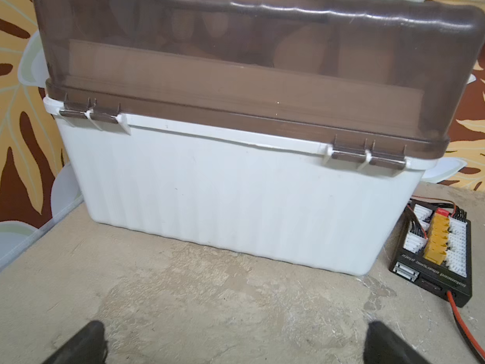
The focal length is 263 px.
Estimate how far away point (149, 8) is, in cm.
18.1
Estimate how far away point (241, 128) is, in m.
0.200
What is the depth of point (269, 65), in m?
0.181
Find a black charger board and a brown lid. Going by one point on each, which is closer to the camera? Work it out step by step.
Black charger board: pixel (435, 249), depth ≈ 28.0 cm
Brown lid: pixel (253, 65), depth ≈ 18.3 cm
Comparison: 18.3 < 28.0
Answer: brown lid
